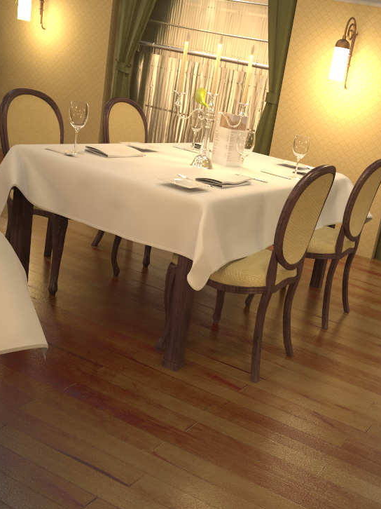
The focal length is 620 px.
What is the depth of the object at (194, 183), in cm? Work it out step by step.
Edges: (178, 174), (210, 186)
Actual size ≈ 15.4 cm
Size in pixels = √((210 − 178)² + (186 − 174)²) = 34 px
Depth = focal length × actual size / size in pixels = 620 × 15.4 / 34 = 280.8 cm
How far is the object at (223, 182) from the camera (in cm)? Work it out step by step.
Edges: (195, 180), (251, 179)
Actual size ≈ 25.3 cm
Size in pixels = √((251 − 195)² + (180 − 179)²) = 56 px
Depth = focal length × actual size / size in pixels = 620 × 25.3 / 56 = 280.1 cm
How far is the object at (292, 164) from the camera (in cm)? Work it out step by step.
Edges: (277, 163), (311, 168)
Actual size ≈ 21.0 cm
Size in pixels = √((311 − 277)² + (168 − 163)²) = 34 px
Depth = focal length × actual size / size in pixels = 620 × 21.0 / 34 = 382.9 cm
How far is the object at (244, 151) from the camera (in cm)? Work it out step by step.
Edges: (247, 130), (241, 175)
Actual size ≈ 21.8 cm
Size in pixels = √((247 − 241)² + (175 − 130)²) = 45 px
Depth = focal length × actual size / size in pixels = 620 × 21.8 / 45 = 300.4 cm
